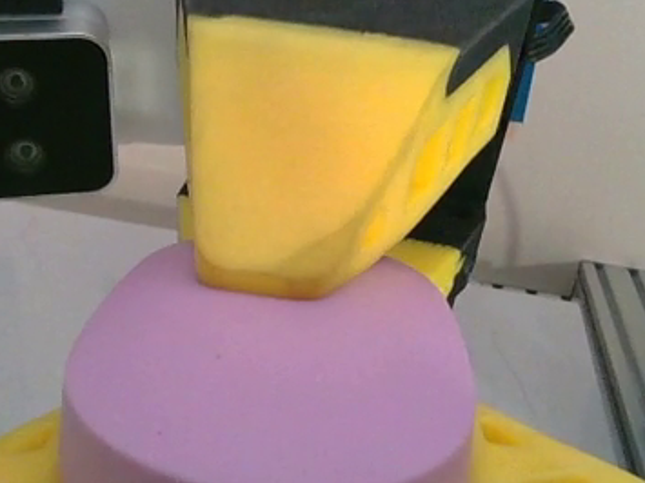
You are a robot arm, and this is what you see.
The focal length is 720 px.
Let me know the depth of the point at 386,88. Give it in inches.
The range from the camera to the point at 386,88 is 3.3 in.
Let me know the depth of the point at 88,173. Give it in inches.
The range from the camera to the point at 88,173 is 6.5 in.
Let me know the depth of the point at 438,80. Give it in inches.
The range from the camera to the point at 438,80 is 3.4 in.
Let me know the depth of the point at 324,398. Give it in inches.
The range from the camera to the point at 324,398 is 2.5 in.
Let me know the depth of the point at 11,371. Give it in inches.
The range from the camera to the point at 11,371 is 18.6 in.
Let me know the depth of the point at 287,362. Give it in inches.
The range from the camera to the point at 287,362 is 2.6 in.
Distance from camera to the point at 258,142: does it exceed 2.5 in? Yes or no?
yes
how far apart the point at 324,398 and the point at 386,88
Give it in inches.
The actual distance between the point at 324,398 and the point at 386,88 is close to 1.5 in.
